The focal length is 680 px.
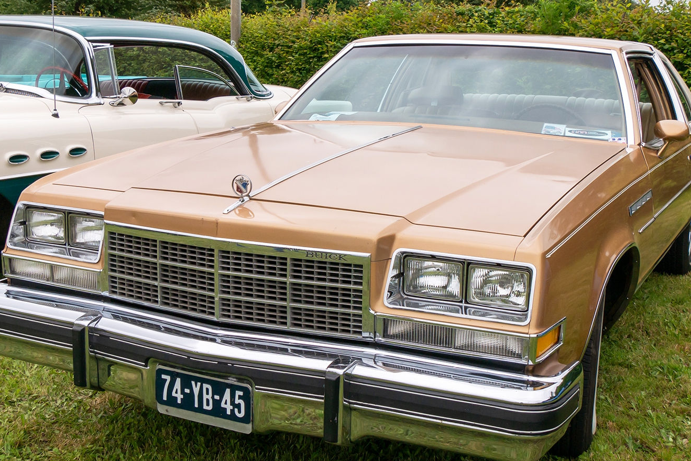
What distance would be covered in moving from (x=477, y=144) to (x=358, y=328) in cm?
113

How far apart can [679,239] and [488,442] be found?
3.30m

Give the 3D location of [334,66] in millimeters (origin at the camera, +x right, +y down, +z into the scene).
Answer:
(-60, -899, 3700)

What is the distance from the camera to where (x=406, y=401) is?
184 cm

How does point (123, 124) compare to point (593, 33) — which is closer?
point (123, 124)

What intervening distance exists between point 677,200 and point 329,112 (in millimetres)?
1885

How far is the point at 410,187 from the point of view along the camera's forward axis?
87.4 inches

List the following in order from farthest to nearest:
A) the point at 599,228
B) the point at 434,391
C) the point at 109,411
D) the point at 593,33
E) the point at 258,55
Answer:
the point at 258,55 → the point at 593,33 → the point at 109,411 → the point at 599,228 → the point at 434,391

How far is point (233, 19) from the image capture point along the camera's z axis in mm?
12862

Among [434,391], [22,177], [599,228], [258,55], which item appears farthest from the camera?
[258,55]

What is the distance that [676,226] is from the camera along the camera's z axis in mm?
3679

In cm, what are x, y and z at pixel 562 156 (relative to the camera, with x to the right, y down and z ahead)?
(84, -29, 261)

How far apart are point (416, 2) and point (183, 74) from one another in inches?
259

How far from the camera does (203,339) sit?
2.07 m

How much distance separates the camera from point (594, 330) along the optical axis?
227cm

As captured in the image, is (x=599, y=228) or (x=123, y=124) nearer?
(x=599, y=228)

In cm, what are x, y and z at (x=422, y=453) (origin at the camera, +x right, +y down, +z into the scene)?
(29, 83, 253)

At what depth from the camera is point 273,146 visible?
2.77 metres

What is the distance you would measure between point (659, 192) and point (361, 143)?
143 cm

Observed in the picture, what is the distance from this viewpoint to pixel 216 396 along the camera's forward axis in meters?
2.05

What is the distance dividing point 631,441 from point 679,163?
1.58m

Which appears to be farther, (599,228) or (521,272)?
(599,228)

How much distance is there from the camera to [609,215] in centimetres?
233
